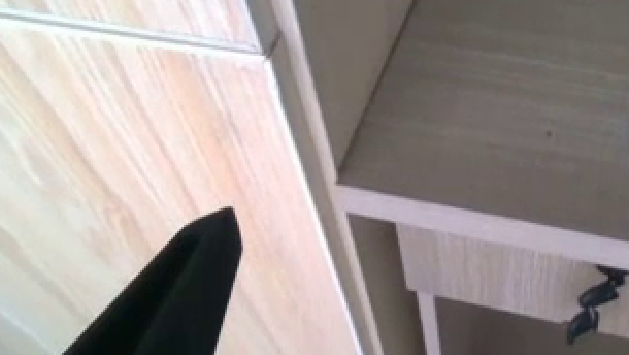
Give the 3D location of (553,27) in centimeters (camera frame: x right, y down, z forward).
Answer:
(16.0, -10.1, 44.7)

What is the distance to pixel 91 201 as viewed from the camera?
49.8 cm

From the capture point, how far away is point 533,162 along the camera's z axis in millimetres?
387

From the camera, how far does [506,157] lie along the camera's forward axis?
1.284 ft

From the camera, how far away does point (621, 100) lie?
0.404m

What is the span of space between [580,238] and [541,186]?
0.038m

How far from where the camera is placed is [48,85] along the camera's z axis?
0.402 metres

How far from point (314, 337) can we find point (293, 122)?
0.269 metres

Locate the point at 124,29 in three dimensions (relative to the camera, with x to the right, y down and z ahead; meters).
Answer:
(-0.086, -0.068, 0.345)

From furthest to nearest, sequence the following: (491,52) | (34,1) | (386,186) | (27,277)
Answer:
(27,277) > (491,52) > (386,186) > (34,1)

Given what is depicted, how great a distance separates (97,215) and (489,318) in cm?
62.7

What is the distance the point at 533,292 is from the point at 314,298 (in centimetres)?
16.3

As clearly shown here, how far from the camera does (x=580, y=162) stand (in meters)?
0.381

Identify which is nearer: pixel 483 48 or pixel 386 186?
pixel 386 186

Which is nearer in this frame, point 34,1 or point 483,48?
point 34,1

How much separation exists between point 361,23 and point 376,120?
0.191 feet

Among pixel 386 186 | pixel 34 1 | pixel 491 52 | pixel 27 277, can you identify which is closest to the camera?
pixel 34 1

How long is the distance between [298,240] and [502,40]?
0.189 meters

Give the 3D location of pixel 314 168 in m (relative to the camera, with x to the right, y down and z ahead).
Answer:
(0.001, -0.005, 0.396)

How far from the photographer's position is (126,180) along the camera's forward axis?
46.0 centimetres

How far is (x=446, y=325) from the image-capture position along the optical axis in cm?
63.9

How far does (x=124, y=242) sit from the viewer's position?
1.771 feet

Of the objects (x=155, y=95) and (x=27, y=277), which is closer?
(x=155, y=95)
